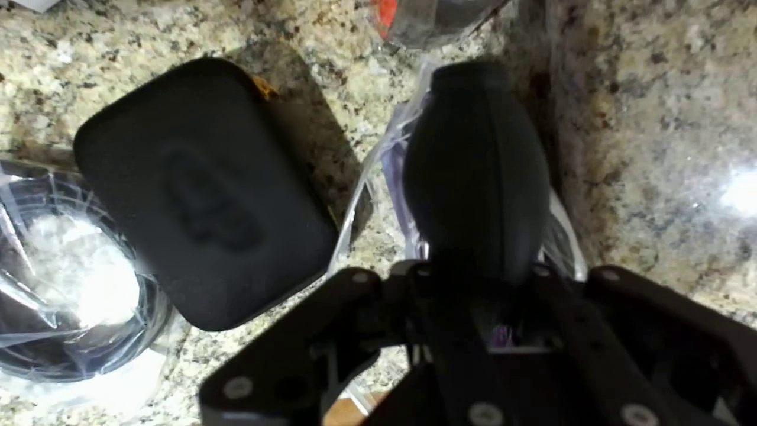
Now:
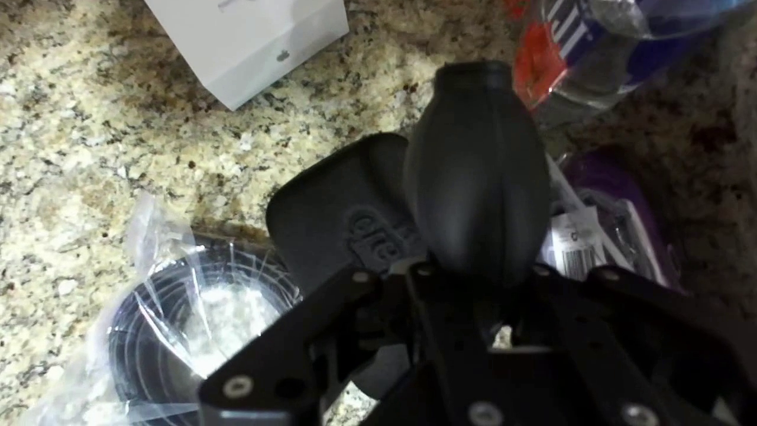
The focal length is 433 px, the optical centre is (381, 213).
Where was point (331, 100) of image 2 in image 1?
[164, 6]
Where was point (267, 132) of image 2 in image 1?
[89, 42]
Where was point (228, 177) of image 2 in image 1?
[48, 94]
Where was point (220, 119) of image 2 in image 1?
[28, 21]
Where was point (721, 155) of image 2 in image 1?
[546, 103]
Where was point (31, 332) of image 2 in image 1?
out of view
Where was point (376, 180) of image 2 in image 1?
[196, 115]
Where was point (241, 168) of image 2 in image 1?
[62, 84]
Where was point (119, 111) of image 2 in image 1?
out of view
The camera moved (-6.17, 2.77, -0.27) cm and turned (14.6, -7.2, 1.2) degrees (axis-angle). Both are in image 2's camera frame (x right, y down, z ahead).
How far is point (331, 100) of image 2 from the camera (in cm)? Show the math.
Match in image 1: (164, 6)
Lens distortion: small
Without the rotation = (164, 6) rotated by (-14.6, 7.2, -1.2) degrees = (240, 139)
Disparity in x = 240 - 331 = -91 px
Pixels from centre = 240 - 381 = -141 px
Depth = (focal length * move right - pixels from centre * move ahead) / disparity = (433 * (-6.17) - (-141) * (-0.27)) / (-91) = (-2671.61 - 38.07) / (-91) = -2709.68 / (-91) = 29.8 cm
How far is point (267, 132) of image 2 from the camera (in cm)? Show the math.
Match in image 1: (89, 42)
Lens distortion: small
Without the rotation = (89, 42) rotated by (-14.6, 7.2, -1.2) degrees = (175, 172)
Disparity in x = 175 - 267 = -92 px
Pixels from centre = 175 - 381 = -206 px
Depth = (focal length * move right - pixels from centre * move ahead) / disparity = (433 * (-6.17) - (-206) * (-0.27)) / (-92) = (-2671.61 - 55.62) / (-92) = -2727.23 / (-92) = 29.6 cm
